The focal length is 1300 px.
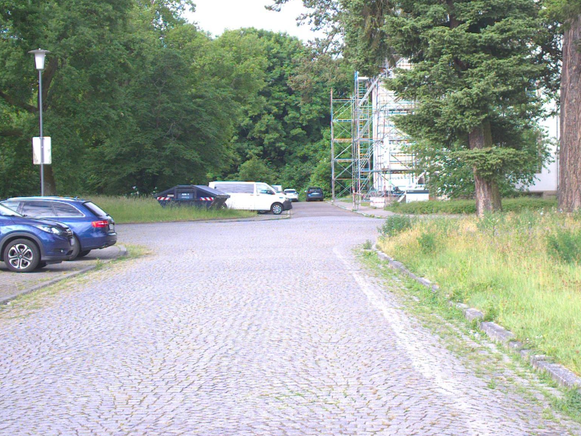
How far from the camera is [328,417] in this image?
27.7ft

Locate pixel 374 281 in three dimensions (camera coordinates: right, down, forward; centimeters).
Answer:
(134, 101, 2075)

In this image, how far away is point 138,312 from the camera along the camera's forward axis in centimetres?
1537

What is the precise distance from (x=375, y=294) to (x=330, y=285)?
156 centimetres

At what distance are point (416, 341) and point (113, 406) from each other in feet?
14.1

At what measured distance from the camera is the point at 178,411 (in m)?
8.81

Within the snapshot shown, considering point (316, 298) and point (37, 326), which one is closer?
point (37, 326)

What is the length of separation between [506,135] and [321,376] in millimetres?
31939

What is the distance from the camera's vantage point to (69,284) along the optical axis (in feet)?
70.7

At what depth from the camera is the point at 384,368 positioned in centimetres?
1087

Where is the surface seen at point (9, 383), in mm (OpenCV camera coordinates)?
(-2177, 1273, 10107)

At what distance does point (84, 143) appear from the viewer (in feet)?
260

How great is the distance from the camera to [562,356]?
1078 centimetres

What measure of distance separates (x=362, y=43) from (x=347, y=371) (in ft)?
96.4

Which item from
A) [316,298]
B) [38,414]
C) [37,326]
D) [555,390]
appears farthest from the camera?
[316,298]

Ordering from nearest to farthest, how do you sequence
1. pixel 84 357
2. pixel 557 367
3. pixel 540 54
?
pixel 557 367
pixel 84 357
pixel 540 54

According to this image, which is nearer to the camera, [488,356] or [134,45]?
[488,356]

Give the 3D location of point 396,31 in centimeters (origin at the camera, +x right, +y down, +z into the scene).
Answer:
(312, -546, 3832)

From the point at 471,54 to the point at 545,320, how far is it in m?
24.0

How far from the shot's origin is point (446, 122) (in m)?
37.8

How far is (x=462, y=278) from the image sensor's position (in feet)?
59.2

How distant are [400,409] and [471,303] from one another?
24.0 ft

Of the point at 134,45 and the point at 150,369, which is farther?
the point at 134,45
